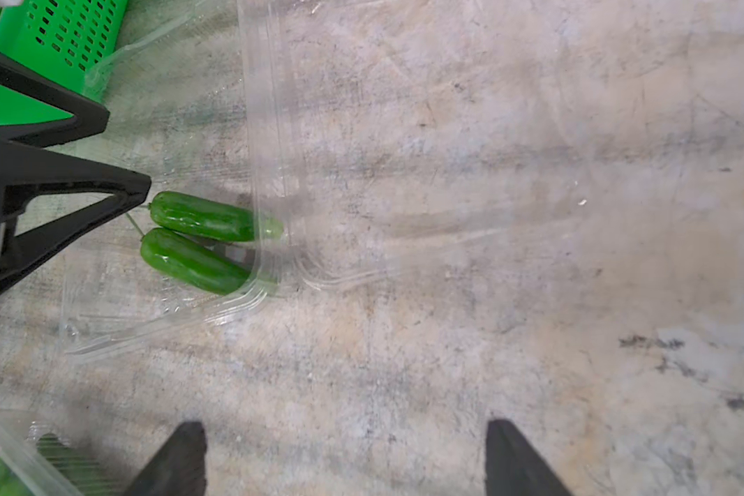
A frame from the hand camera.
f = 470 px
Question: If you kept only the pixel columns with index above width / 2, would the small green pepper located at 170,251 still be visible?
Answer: no

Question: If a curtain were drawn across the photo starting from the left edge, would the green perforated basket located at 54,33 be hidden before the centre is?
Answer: yes

